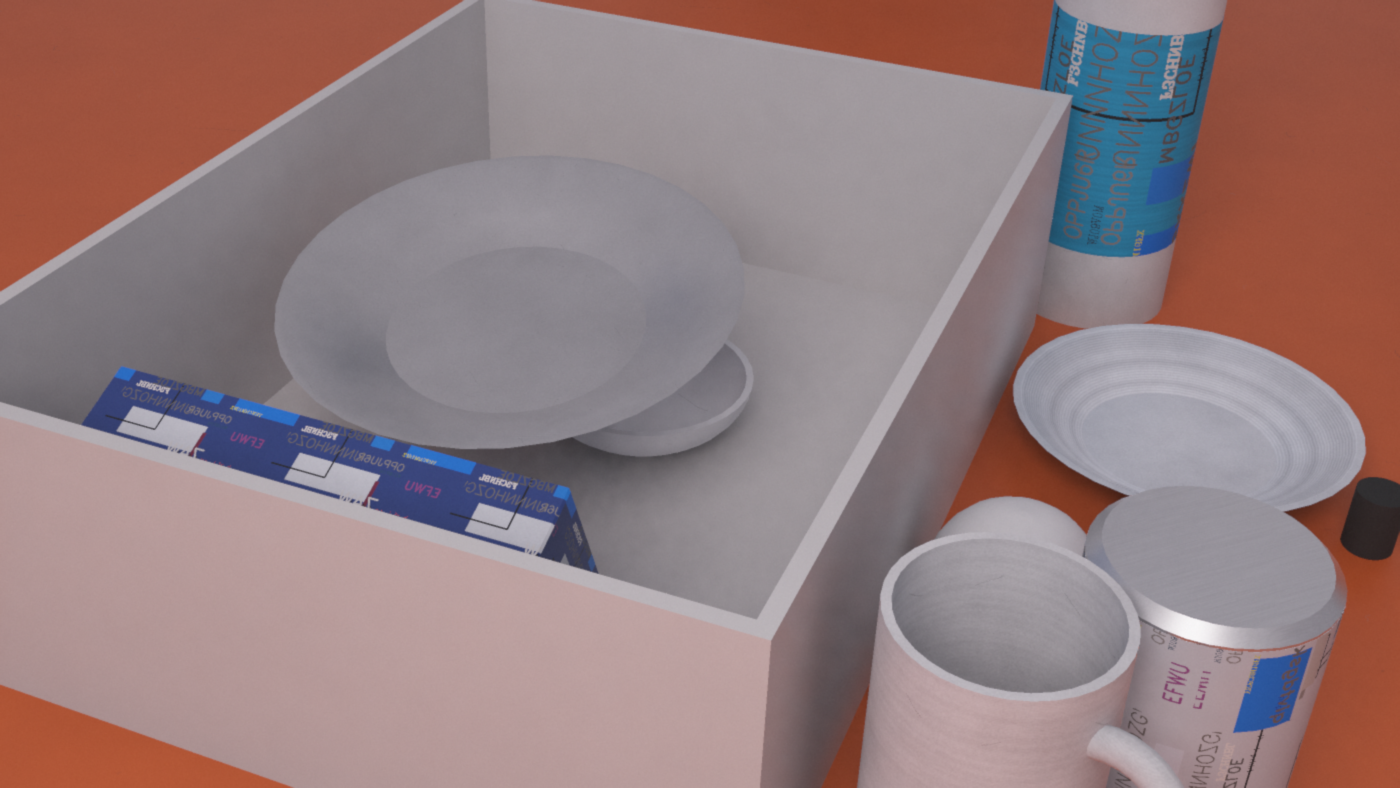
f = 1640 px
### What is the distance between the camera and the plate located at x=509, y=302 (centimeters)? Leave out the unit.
66.5

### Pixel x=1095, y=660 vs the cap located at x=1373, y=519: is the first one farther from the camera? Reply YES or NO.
NO.

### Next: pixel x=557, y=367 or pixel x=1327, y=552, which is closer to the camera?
pixel x=1327, y=552

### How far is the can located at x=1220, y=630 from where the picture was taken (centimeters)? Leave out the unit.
44.9

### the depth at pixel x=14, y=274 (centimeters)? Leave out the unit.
81.1

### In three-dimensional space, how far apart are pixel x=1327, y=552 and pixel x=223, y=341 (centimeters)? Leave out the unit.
43.3

